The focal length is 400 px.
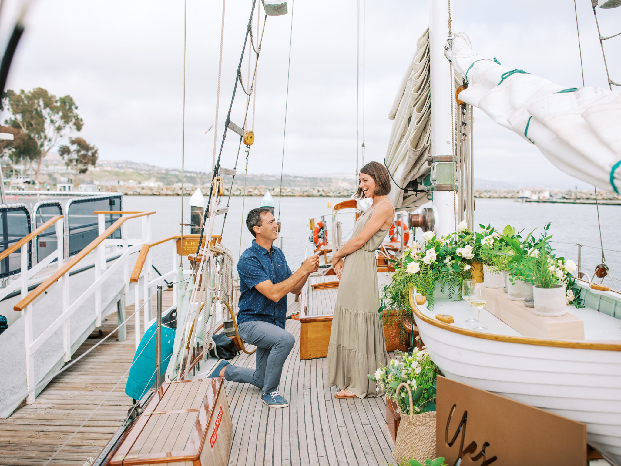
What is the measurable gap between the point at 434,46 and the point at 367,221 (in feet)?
5.45

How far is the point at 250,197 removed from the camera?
7756 centimetres

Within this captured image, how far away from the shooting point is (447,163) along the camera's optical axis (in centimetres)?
314

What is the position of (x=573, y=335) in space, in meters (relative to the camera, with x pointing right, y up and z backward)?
(0.92, -0.36, -1.39)

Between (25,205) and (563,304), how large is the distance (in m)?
6.78

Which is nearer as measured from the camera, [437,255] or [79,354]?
[437,255]

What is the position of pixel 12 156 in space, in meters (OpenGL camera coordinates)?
(-22.53, 5.76, -30.11)

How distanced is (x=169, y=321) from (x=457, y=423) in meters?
2.50

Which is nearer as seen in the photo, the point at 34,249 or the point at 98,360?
the point at 98,360

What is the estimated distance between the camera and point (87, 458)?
8.26 feet

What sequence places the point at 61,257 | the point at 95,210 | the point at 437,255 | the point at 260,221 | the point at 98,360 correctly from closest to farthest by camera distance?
the point at 437,255
the point at 260,221
the point at 98,360
the point at 61,257
the point at 95,210

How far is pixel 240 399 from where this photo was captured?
2.92m

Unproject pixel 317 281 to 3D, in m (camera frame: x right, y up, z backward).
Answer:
(0.08, -0.62, -5.03)

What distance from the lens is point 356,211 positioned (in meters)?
7.56

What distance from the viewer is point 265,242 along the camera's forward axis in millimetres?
2756

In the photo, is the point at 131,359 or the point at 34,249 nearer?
the point at 131,359

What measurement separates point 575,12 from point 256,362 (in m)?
5.23

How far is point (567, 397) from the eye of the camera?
138cm

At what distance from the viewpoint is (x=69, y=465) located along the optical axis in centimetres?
263

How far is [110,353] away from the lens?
4707mm

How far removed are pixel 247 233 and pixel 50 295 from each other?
2370 cm

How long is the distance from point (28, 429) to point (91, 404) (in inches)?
20.3

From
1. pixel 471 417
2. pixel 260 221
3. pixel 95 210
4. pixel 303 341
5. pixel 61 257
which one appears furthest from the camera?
pixel 95 210
